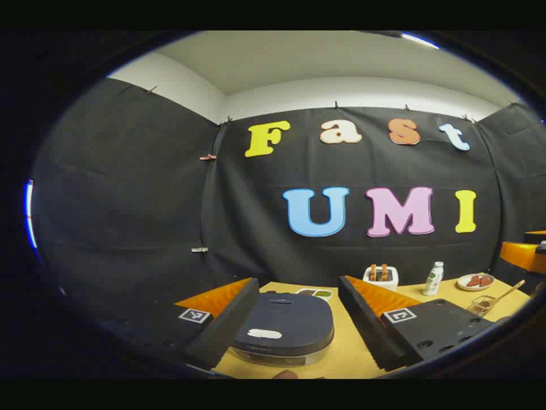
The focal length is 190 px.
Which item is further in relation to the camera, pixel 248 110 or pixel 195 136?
pixel 248 110

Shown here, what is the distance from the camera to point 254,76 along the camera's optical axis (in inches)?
48.94

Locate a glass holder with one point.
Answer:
(482, 306)

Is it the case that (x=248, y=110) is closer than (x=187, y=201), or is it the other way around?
(x=187, y=201)

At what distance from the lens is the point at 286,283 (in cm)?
89.6

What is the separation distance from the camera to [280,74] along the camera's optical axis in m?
1.198

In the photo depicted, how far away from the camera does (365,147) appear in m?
0.831

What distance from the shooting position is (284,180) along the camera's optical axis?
98.5 centimetres

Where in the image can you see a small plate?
(475,282)

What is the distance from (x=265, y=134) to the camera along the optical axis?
1.089m

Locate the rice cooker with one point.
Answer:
[283,330]

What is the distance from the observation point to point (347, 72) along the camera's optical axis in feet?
3.348

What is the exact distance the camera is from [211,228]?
111.5 centimetres

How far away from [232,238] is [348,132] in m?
0.978

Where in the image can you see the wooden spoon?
(506, 291)

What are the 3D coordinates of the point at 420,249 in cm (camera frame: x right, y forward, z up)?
(69.9, 63.5, -24.8)

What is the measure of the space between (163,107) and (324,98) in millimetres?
1119

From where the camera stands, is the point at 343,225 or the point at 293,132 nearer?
the point at 343,225

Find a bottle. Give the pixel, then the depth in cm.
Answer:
(434, 278), 44.6 cm

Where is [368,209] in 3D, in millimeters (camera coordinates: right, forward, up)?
(457, 788, -26)

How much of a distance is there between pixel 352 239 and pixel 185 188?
1001 millimetres

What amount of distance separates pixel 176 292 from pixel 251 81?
6.407 feet
